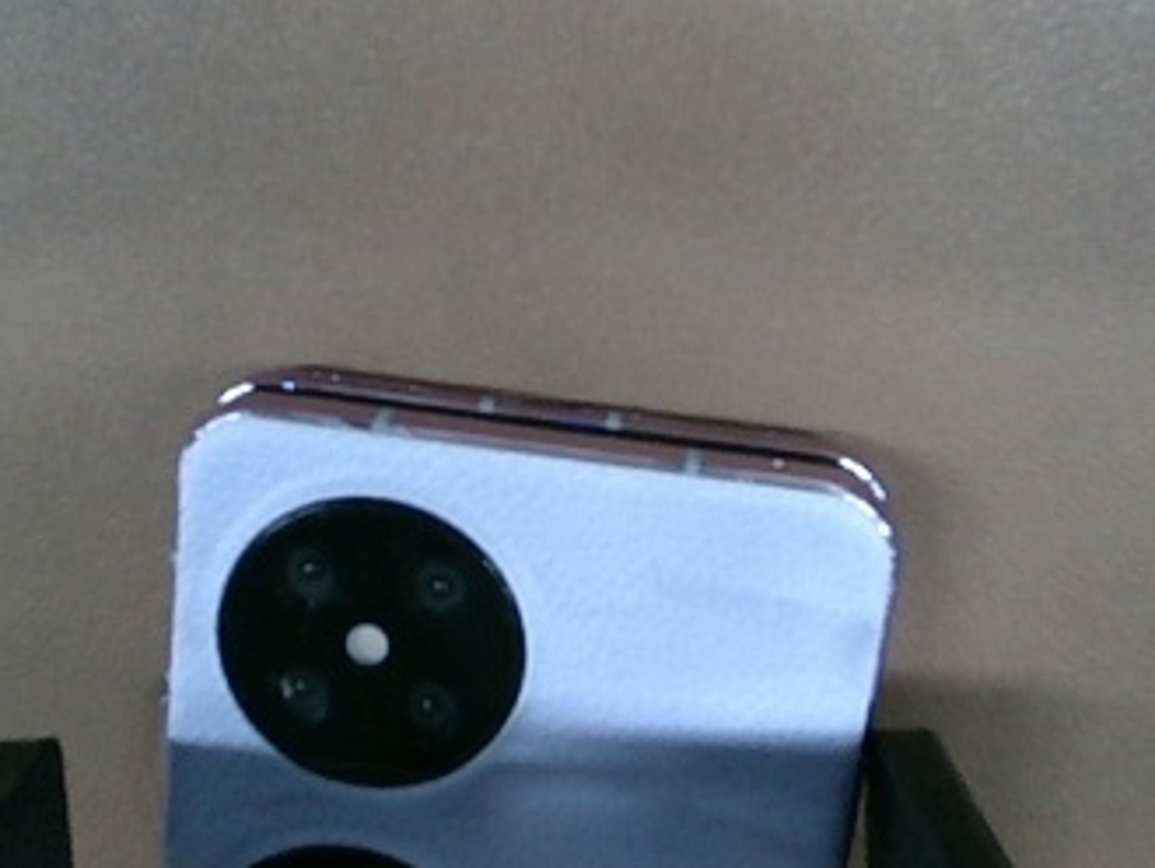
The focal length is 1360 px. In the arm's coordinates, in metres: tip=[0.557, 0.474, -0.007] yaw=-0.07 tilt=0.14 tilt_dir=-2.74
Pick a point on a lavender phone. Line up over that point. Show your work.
Lavender phone: pixel (523, 768)
Going straight down, the gripper lands at: (468, 757)
Gap right in the image ≈ 0.010 m
Gap up in the image ≈ 0.012 m
Image right, in the arm's axes = (cos(yaw), sin(yaw)) = (cos(-0.07), sin(-0.07)) = (0.998, -0.070)
Image up, in the arm's axes = (-sin(yaw), cos(yaw)) = (0.070, 0.998)
Move = gap right × image right + gap up × image up = 0.010 × (0.998, -0.070) + 0.012 × (0.070, 0.998) = (0.011, 0.011) m
Goal = tip + move = (0.557, 0.474) + (0.011, 0.011) = (0.568, 0.485) m
Distance to move = √(0.011² + 0.011²) = 0.016 m
Lined up before the move (within 0.02 m)? 0.016 < 0.02, so yes
